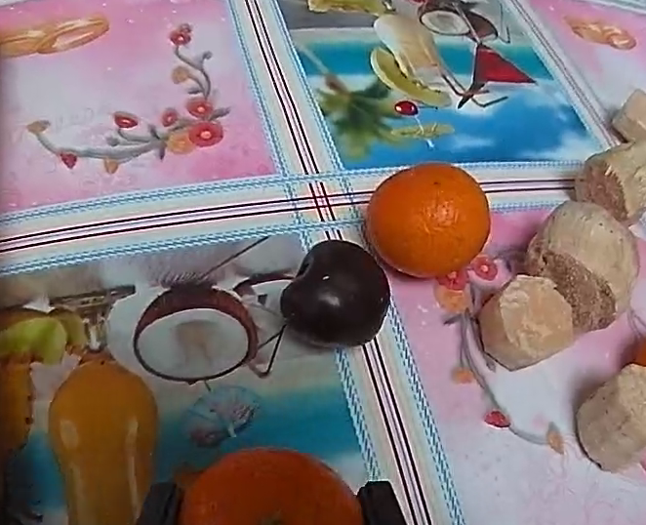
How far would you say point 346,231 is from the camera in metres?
0.189

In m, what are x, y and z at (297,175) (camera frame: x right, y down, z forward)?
(-0.008, -0.029, 0.198)

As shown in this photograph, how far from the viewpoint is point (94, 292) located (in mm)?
161

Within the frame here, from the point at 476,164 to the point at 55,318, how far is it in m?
0.155

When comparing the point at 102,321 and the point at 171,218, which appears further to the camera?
the point at 171,218

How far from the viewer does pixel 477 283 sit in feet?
0.615

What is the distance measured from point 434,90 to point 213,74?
0.291 ft

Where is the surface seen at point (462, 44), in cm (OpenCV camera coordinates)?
(6.5, -10.2, 26.2)

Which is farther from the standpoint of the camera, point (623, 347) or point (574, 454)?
point (623, 347)

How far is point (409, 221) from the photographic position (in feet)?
0.536

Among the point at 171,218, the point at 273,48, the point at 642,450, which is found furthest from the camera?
the point at 273,48

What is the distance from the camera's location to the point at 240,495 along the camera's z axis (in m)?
0.096

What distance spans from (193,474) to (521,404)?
95mm

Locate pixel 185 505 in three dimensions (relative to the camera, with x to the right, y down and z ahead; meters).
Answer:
(-0.024, 0.043, 0.099)

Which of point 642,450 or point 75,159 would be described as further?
point 75,159

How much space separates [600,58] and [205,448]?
0.280m

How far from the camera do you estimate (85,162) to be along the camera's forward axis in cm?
18.7

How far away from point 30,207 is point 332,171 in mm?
99

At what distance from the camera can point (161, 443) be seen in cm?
14.2

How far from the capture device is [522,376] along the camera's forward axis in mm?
172

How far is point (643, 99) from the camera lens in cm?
23.5

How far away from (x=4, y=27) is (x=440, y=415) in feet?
0.758

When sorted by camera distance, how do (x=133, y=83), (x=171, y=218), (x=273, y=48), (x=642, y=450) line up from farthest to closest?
1. (x=273, y=48)
2. (x=133, y=83)
3. (x=171, y=218)
4. (x=642, y=450)
